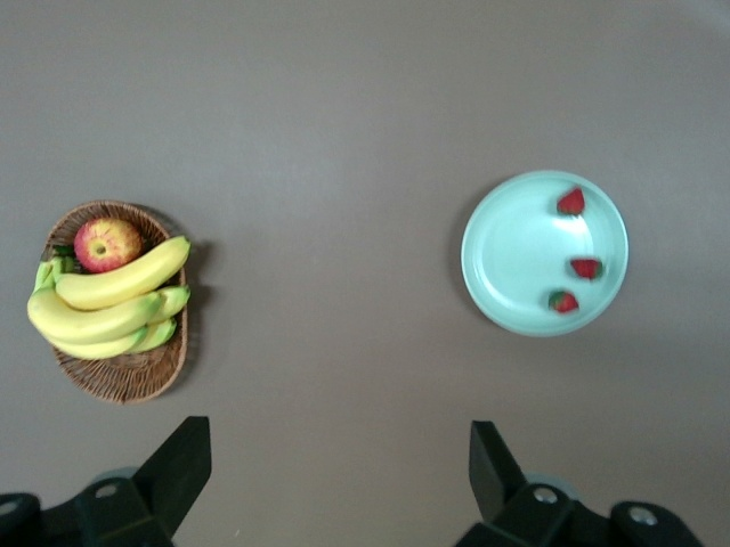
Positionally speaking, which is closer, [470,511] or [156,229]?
[156,229]

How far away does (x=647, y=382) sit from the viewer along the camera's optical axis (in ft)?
1.879

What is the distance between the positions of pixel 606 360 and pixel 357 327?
32.9 centimetres

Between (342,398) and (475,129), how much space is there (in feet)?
1.304

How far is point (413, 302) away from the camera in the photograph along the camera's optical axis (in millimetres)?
588

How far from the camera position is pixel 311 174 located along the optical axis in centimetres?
57.6

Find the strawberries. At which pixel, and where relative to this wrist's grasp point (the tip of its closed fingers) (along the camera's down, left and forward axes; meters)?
(562,302), offset (-0.032, -0.250, 0.380)

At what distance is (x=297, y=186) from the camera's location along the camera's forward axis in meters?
0.580

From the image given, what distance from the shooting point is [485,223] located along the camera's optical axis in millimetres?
554

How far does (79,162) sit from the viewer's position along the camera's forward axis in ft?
1.975

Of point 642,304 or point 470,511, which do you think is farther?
point 470,511

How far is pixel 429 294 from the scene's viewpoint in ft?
1.918

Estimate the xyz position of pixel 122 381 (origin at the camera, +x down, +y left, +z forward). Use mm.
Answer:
(147, 352, 628)

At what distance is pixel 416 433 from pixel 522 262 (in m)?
0.275

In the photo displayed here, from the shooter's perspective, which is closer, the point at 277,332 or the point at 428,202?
the point at 428,202

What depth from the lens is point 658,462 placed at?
0.587 meters

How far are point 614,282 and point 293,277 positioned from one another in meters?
0.407

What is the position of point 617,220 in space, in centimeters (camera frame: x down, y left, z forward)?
(-6.9, -29.7, 52.4)
